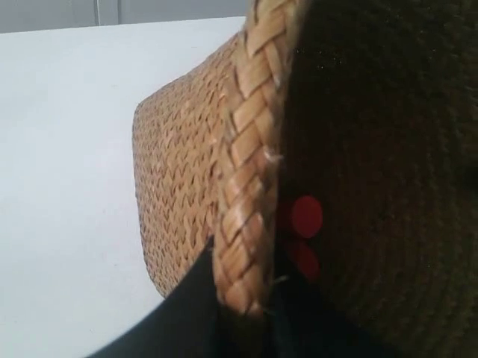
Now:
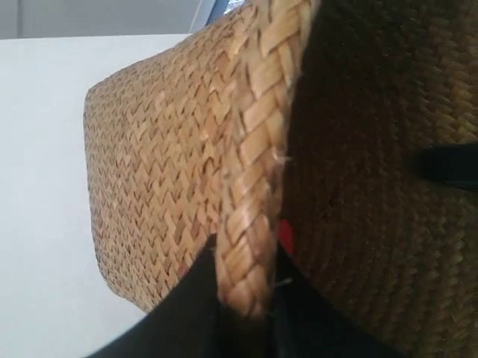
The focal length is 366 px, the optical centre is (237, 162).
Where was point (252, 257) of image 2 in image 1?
moved
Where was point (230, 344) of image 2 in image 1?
on the gripper
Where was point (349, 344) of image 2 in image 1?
on the gripper
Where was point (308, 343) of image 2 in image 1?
on the gripper
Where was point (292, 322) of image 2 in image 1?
on the gripper
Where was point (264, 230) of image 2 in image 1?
moved
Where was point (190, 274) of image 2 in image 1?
on the gripper
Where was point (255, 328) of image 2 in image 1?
on the gripper
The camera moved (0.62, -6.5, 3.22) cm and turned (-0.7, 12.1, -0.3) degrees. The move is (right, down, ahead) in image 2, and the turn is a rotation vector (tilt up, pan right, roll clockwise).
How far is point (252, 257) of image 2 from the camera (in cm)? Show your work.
Match in image 1: it moved, so can't triangulate
Depth ≈ 7.3 cm
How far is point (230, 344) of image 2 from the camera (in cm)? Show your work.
Match in image 1: it moves with the camera, so can't triangulate
Depth ≈ 7.4 cm
